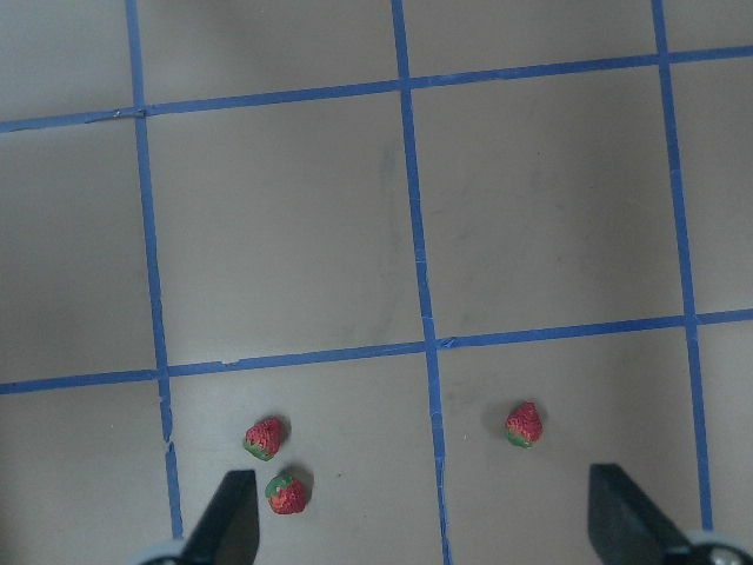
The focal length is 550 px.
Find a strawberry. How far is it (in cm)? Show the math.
Location: (524, 426)
Endpoints: (517, 409), (530, 447)
Apparent size = √((530 − 517)² + (447 − 409)²) = 40 px
Physical size ≈ 3.3 cm
Depth = focal length × physical size ÷ apparent size = 550 × 3.3 ÷ 40 = 45.4 cm
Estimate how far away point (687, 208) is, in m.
0.491
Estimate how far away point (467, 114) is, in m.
0.492
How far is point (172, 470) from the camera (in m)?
0.494
